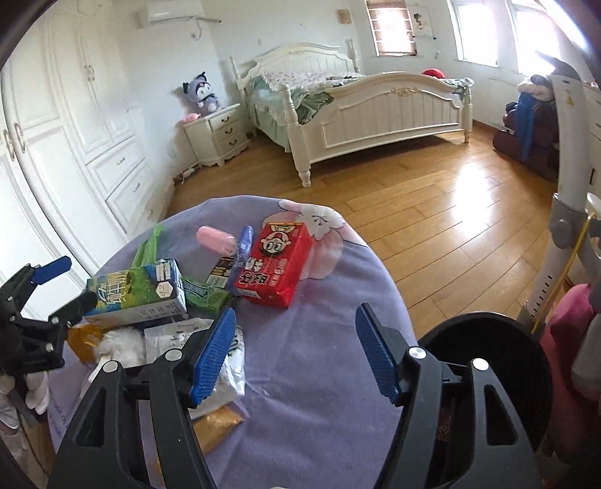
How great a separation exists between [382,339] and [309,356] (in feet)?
0.332

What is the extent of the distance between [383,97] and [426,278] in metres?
1.252

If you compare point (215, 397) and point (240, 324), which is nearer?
point (215, 397)

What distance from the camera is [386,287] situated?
195 mm

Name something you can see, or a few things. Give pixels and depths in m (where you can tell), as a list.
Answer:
- white bed (375,110): 1.300 m
- wooden floor (432,195): 1.152 m
- black bin (516,370)

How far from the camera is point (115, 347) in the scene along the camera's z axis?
0.164 meters

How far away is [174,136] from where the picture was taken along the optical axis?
2.091 metres

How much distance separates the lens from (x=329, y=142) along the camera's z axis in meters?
1.375

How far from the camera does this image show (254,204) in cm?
33.1

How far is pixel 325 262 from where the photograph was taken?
0.233m

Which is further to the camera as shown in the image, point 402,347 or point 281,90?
point 281,90

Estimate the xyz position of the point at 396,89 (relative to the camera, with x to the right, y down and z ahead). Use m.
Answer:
(0.721, -1.146, 1.225)

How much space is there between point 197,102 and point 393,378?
2861 mm

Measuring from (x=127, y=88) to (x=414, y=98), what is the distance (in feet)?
7.858

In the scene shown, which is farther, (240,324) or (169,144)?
(169,144)

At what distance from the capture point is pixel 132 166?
1263 mm

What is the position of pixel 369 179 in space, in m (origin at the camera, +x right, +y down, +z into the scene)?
(0.486, -0.470, 1.400)

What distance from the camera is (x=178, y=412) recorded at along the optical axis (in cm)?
4.8
